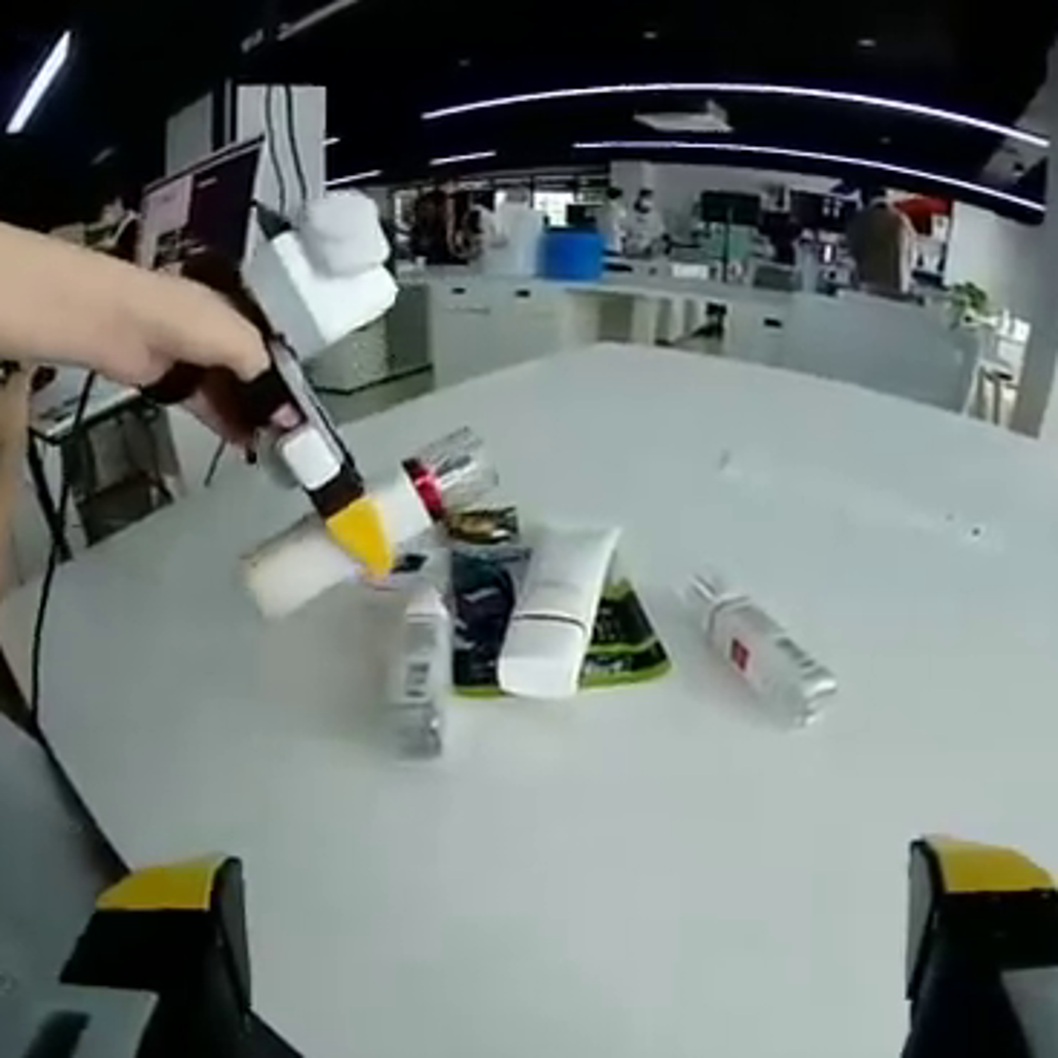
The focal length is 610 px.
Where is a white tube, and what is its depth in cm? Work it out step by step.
Location: (557, 606)
Edge pixels: (518, 599), (593, 619)
Apparent span = sqrt((593 - 518)**2 + (619 - 599)**2) = 78 px
True span ~ 4.2 cm
Depth = focal length * true span / apparent span = 610 * 4.2 / 78 = 32.8 cm
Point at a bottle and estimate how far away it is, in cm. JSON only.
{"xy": [794, 684], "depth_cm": 28.4}
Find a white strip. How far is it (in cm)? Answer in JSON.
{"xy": [667, 145], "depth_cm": 453.0}
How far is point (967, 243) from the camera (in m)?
3.988
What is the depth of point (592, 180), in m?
4.731
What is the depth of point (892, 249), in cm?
309.0
